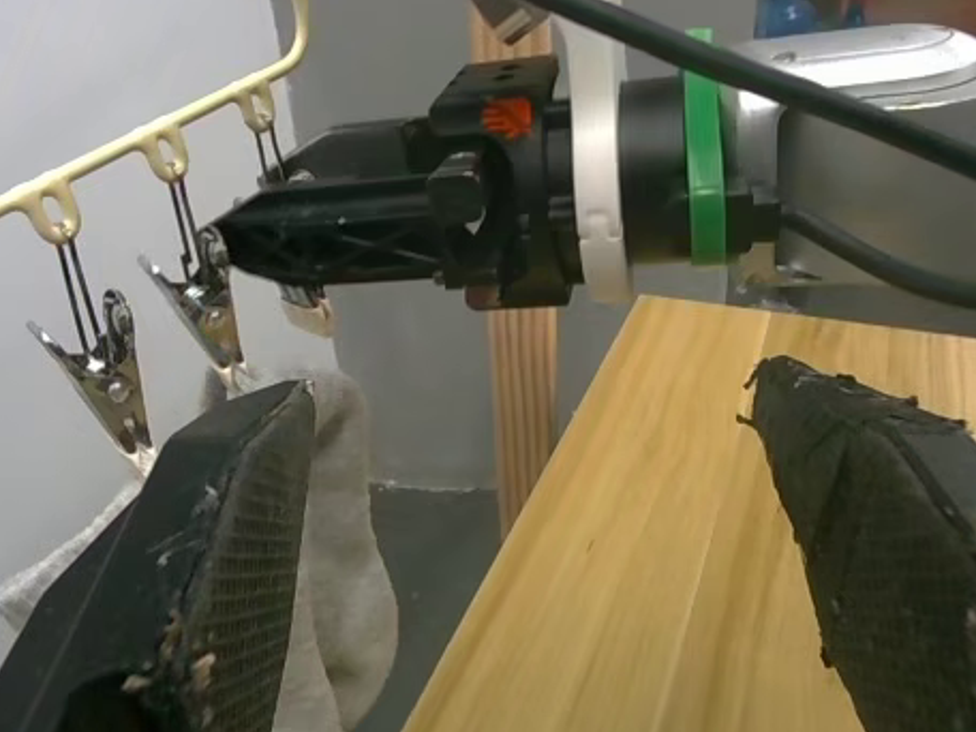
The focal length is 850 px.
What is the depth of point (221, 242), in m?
0.22
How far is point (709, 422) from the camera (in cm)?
48.5
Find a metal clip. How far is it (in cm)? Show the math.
Location: (120, 377)
Opposite edges: (71, 382), (133, 336)
Apparent span = sqrt((133 - 71)**2 + (382 - 336)**2) = 77 px
Real span ~ 2.0 cm
Depth = focal length * real span / apparent span = 850 * 2.0 / 77 = 22.1 cm
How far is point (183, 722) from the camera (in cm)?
5.9
